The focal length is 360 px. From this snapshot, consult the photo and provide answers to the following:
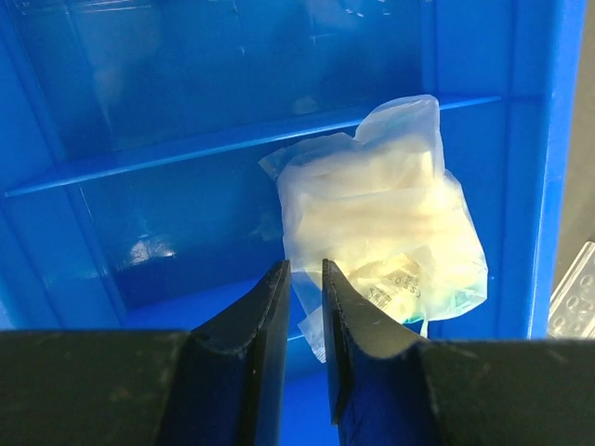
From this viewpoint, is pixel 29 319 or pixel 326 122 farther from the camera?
pixel 326 122

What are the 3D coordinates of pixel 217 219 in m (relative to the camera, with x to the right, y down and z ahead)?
(-0.044, -0.002, 0.189)

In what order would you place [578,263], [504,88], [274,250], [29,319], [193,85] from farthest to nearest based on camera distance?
[578,263], [274,250], [193,85], [504,88], [29,319]

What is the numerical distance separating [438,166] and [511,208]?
0.040 m

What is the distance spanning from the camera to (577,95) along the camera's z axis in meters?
0.224

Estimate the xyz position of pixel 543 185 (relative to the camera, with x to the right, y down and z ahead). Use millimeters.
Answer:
(88, -14, 132)

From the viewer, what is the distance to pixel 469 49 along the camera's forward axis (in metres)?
0.151

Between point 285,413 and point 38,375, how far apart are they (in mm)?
210

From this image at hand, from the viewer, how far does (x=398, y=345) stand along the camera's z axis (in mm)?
35

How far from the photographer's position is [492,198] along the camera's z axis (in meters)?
0.158

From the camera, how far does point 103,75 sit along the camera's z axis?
0.511 feet

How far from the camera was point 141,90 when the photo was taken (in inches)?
6.36

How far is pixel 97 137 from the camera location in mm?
163

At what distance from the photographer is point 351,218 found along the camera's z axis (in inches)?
5.60

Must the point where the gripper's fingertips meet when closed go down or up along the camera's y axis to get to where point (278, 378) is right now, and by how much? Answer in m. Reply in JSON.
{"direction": "down", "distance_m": 0.023}

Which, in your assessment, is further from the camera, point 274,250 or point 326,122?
point 274,250

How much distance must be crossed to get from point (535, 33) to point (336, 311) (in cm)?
11.3

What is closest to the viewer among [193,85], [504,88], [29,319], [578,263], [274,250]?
[29,319]

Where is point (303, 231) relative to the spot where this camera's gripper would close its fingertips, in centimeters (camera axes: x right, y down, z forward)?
(0.0, -1.6, -0.4)

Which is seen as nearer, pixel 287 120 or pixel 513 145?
pixel 513 145

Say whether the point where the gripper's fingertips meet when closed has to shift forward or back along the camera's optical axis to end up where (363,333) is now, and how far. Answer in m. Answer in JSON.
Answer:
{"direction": "back", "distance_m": 0.072}

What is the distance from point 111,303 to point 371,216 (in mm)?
132

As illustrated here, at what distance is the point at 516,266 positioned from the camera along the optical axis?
6.05 inches

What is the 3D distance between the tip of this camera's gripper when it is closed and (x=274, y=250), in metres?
0.056

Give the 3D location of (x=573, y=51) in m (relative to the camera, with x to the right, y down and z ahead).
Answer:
(0.088, -0.056, 0.116)

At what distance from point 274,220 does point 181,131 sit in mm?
65

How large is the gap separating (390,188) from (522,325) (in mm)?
89
